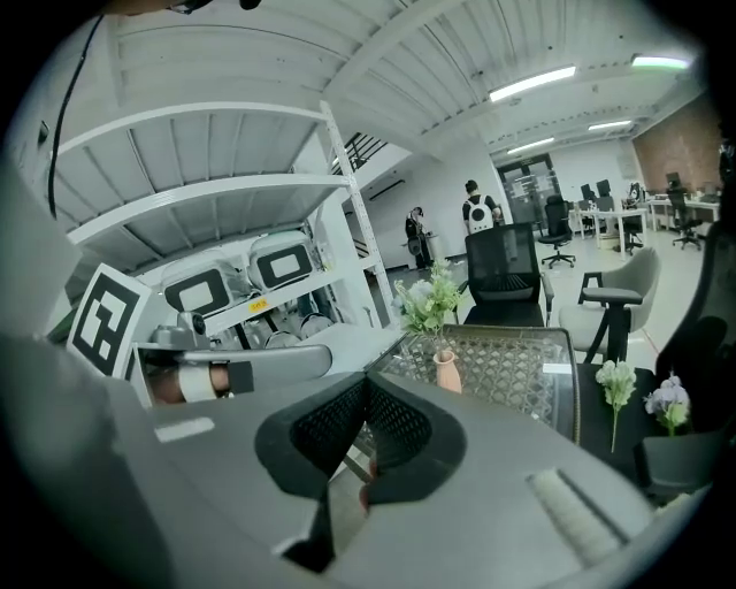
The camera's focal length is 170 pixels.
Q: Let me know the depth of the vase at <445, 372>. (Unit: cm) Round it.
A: 34 centimetres
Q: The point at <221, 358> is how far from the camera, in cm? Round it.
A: 8 centimetres
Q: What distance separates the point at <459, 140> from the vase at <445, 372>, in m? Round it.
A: 4.54 metres
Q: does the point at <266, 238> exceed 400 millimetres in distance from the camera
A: yes
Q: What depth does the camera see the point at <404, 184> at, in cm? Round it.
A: 406 centimetres
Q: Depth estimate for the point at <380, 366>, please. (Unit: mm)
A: 604 millimetres
